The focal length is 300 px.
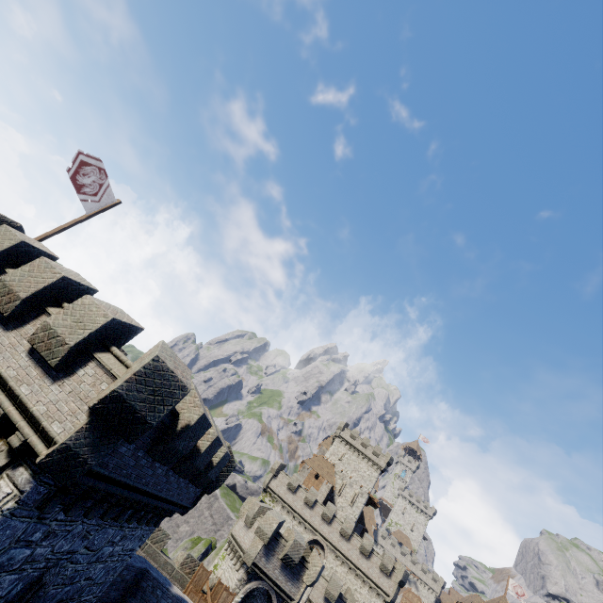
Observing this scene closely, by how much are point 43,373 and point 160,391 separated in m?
3.10

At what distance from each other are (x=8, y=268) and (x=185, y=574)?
23593 mm

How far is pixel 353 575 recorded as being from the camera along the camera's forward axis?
126 feet

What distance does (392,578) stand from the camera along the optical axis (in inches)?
1497

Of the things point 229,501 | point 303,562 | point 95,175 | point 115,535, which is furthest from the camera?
point 229,501

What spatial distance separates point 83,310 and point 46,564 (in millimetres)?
7147

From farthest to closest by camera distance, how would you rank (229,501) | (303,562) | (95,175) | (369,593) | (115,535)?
1. (229,501)
2. (369,593)
3. (303,562)
4. (95,175)
5. (115,535)

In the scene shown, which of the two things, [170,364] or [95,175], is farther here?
[95,175]

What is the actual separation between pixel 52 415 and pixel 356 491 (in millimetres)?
59010

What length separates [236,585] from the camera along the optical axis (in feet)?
75.1

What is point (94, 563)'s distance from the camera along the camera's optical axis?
10.7 m

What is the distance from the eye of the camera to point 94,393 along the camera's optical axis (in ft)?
24.6

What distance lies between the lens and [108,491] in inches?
329

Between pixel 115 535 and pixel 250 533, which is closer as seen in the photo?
pixel 115 535

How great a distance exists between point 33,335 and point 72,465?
3667 mm

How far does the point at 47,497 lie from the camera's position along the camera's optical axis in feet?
23.3

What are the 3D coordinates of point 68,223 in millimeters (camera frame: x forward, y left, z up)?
(12906, 9982, 3327)

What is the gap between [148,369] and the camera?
7500 millimetres

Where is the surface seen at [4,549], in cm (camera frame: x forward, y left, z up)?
(682, 672, -562)

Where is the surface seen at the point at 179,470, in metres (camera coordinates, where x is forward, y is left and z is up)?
(10.72, 4.34, -6.01)

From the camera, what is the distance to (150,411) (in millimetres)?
7434

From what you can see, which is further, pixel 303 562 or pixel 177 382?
pixel 303 562

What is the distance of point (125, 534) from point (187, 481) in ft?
8.51
